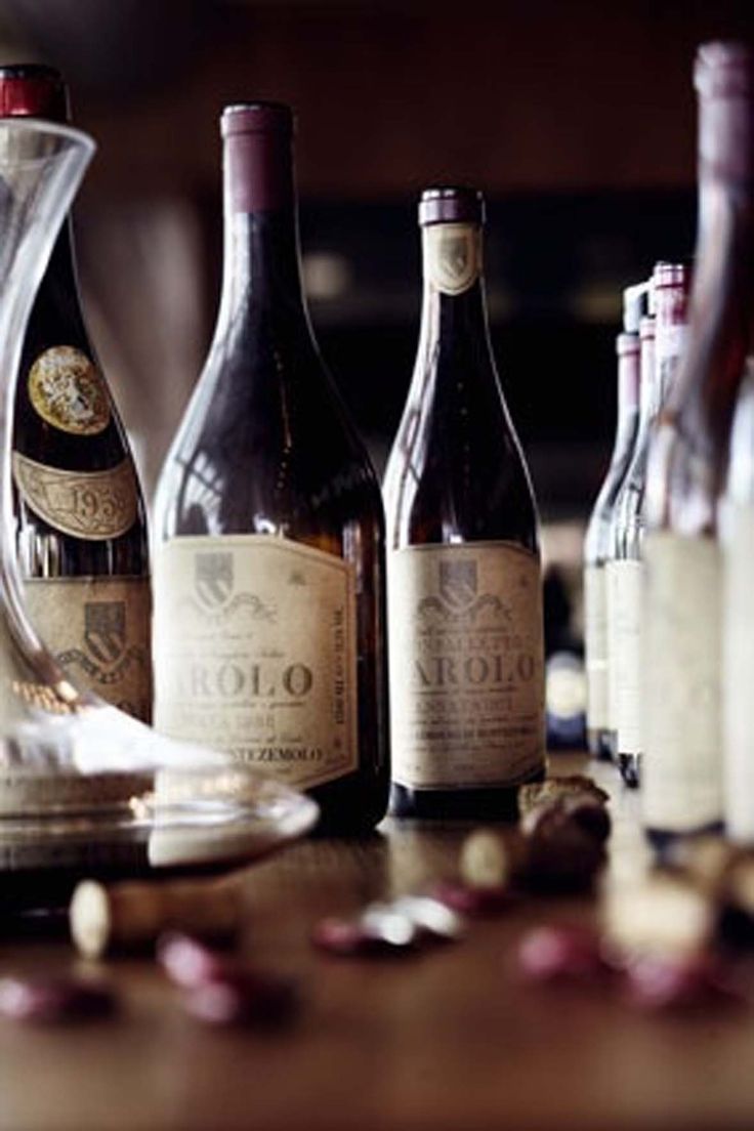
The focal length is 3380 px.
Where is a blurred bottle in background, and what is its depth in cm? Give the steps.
Location: (633, 511)
Opposite edges: (624, 779), (665, 262)
Apparent span = sqrt((665 - 624)**2 + (779 - 262)**2) = 519 px
Physical span ~ 25.3 cm
Distance from the camera = focal length * physical span / apparent span = 3380 * 25.3 / 519 = 164.8 cm
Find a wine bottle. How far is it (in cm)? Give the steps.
Location: (273, 520)
Opposite edges: (244, 108), (324, 826)
Apparent span = sqrt((324 - 244)**2 + (826 - 108)**2) = 722 px
Physical span ~ 32.0 cm
Distance from the camera = focal length * physical span / apparent span = 3380 * 32.0 / 722 = 149.8 cm
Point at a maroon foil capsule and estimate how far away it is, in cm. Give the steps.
Location: (243, 1000)
Opposite edges: (183, 1001), (298, 1000)
Apparent span = sqrt((298 - 183)**2 + (1001 - 1000)**2) = 115 px
Physical span ~ 3.5 cm
Distance from the camera = focal length * physical span / apparent span = 3380 * 3.5 / 115 = 102.9 cm
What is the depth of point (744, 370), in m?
1.244
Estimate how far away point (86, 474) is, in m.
1.538
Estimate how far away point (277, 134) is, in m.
1.493
